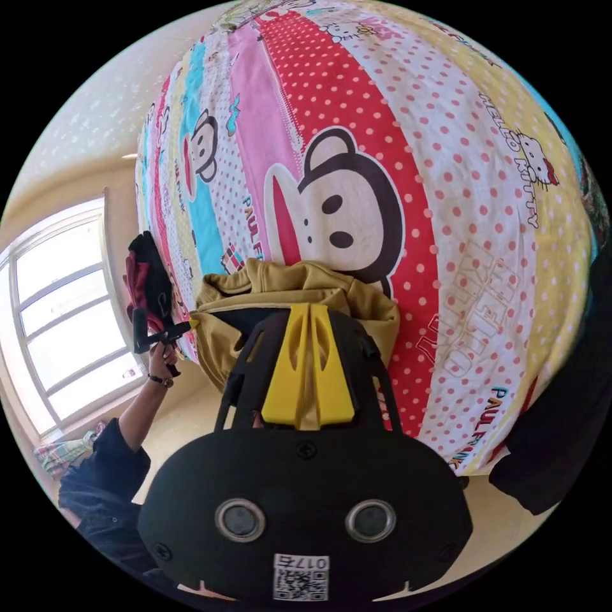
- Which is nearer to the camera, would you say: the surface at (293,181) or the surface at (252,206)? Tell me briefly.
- Going with the surface at (293,181).
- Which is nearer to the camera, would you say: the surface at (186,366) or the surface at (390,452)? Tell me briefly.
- Going with the surface at (390,452).
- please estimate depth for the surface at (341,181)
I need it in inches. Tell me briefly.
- About 5.1 inches.
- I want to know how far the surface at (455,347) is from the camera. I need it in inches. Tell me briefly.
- It's roughly 4.9 inches from the lens.
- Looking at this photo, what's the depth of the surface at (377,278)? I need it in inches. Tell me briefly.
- The surface at (377,278) sits about 5.8 inches away.
